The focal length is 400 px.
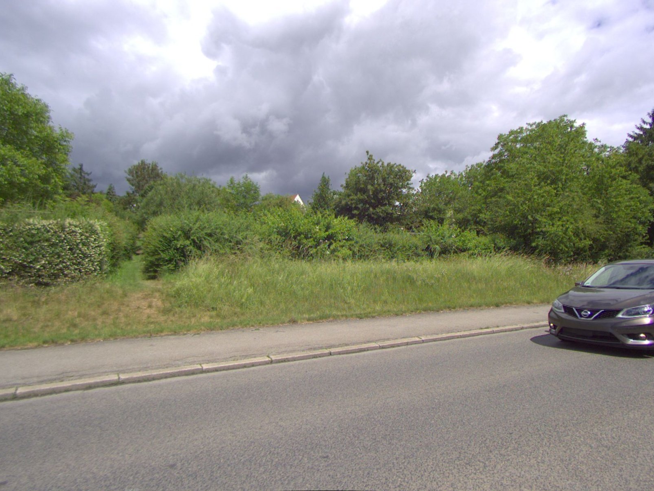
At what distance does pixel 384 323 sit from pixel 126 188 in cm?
5400

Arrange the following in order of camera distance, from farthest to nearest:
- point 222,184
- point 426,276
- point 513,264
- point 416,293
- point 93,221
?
point 222,184, point 513,264, point 426,276, point 416,293, point 93,221

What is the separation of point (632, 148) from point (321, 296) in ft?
92.5

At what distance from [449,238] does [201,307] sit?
13.6 metres

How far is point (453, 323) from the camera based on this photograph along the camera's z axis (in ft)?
28.6

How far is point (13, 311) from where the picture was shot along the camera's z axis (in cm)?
860

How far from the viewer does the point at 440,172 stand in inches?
2212

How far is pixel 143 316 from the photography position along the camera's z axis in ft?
30.6

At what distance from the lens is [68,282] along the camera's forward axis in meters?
9.84

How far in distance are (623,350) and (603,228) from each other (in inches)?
919

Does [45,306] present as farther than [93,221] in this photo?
No

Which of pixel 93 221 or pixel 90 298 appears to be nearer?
pixel 90 298

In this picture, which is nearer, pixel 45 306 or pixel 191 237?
pixel 45 306

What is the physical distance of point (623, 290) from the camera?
6.71 metres

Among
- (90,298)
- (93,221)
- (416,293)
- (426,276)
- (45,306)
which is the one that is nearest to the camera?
(45,306)

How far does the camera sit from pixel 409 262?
1707 centimetres

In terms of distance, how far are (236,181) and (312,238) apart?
1545 centimetres

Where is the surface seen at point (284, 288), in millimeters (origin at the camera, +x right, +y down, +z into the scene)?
(-1231, 1205, 11657)

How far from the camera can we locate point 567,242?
20.1 metres

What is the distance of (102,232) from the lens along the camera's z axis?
10.6 meters

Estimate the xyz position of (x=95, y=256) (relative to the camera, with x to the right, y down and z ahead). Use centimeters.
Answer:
(-614, 27, 1072)

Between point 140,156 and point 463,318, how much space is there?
2223 inches

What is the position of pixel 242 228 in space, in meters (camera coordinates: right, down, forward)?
(-3.02, -0.58, 14.45)
